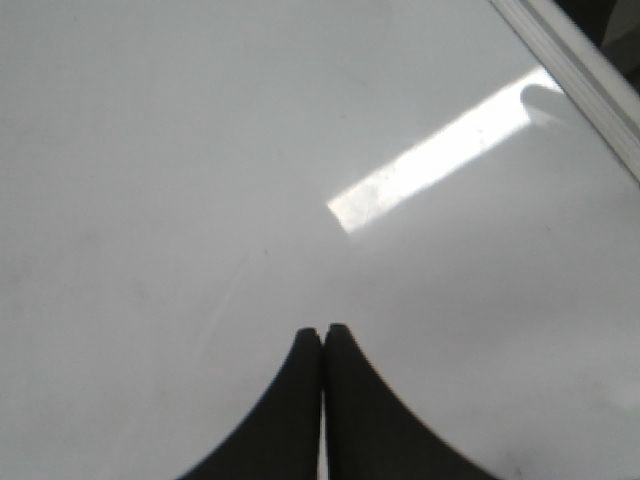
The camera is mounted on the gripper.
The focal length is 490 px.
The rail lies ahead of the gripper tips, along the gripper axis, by 14 cm.
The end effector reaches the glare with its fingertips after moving 6 cm to the right, 2 cm up and 14 cm forward.
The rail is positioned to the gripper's right.
